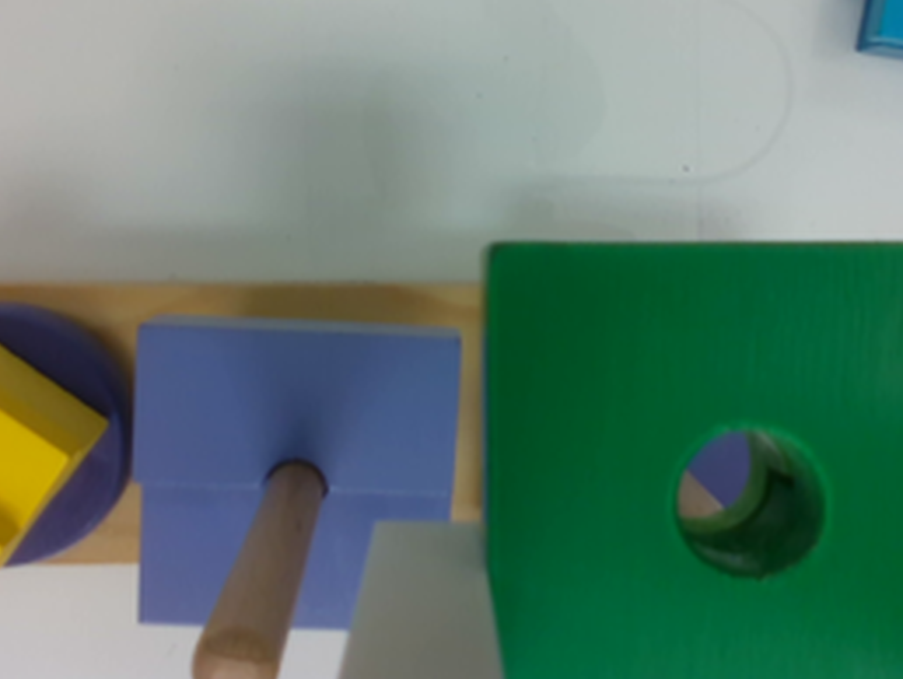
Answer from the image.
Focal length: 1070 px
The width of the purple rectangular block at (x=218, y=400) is 32 millimetres.
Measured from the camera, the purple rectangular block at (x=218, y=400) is 254 millimetres away.
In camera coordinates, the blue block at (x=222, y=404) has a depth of 254 millimetres.
